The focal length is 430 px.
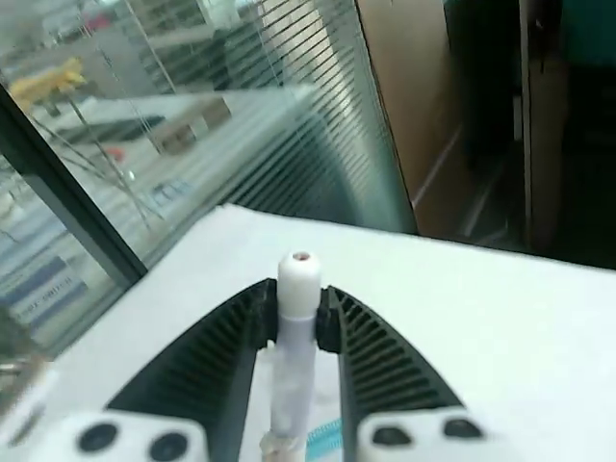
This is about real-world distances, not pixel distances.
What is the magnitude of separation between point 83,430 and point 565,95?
1.21 metres

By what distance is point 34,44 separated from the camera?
0.53 meters

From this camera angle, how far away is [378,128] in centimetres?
114.3

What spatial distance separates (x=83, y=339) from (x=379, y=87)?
2.773ft

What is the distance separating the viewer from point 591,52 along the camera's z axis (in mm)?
823

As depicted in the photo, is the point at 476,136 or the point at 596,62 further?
the point at 476,136

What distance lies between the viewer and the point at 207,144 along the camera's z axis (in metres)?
0.78

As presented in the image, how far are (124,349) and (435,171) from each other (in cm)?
110.5

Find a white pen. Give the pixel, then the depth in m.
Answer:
[296, 279], 0.125 m

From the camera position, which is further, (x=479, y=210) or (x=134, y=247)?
(x=479, y=210)

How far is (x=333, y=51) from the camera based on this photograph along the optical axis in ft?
3.15

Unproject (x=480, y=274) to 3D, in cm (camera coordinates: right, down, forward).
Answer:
(18.8, 5.1, 49.8)

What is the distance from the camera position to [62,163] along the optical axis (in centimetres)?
58.0

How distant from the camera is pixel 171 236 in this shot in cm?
76.0

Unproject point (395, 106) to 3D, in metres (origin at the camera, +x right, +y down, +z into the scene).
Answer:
(0.207, -0.331, 1.152)

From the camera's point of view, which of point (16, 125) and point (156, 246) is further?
point (156, 246)

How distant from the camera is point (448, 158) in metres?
1.48

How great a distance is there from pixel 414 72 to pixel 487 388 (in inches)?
39.35
